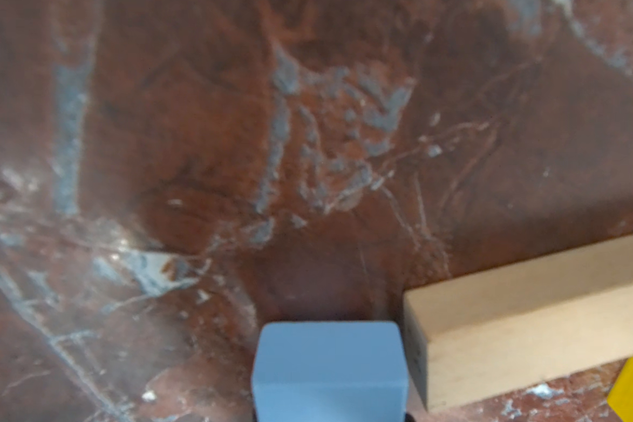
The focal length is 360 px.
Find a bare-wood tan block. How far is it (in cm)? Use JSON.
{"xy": [502, 329], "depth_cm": 7.4}
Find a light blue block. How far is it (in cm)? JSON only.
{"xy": [329, 372], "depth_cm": 6.8}
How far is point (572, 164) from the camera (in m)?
0.076
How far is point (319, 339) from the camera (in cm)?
7.4
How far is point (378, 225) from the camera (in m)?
0.074
